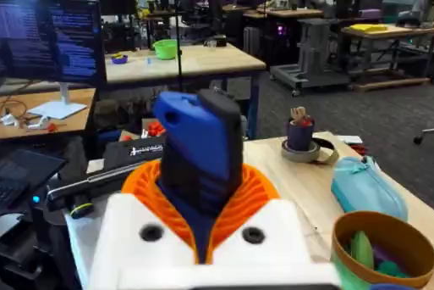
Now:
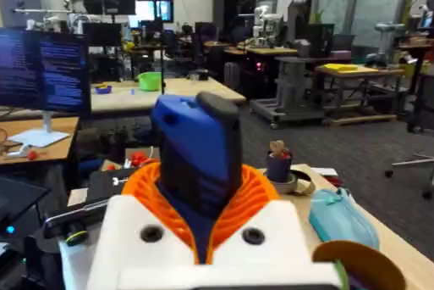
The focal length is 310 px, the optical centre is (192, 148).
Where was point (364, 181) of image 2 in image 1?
[390, 149]
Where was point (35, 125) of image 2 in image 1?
[53, 97]
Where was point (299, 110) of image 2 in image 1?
[322, 76]
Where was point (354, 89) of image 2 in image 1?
[383, 51]
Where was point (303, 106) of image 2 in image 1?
[327, 71]
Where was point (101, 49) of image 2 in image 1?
[116, 18]
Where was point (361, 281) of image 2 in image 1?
[387, 254]
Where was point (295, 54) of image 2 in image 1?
[319, 15]
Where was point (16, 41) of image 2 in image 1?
[28, 10]
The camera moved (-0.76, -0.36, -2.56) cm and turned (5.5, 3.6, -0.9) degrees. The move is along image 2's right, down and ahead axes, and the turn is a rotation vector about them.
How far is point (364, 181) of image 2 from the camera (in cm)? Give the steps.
In image 1: (390, 149)
Lens distortion: small
Corrected for the turn = (390, 149) rotated by (-5.5, -3.6, 0.9) degrees = (364, 181)
Disparity in x = 364 - 364 = 0 px, too small to triangulate
Depth by eye ≈ 244.7 cm
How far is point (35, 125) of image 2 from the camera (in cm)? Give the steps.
In image 1: (53, 97)
Lens distortion: small
Corrected for the turn = (53, 97) rotated by (-5.5, -3.6, 0.9) degrees = (31, 124)
Disparity in x = 31 - 35 = -4 px, too small to triangulate
Depth by eye ≈ 179.3 cm
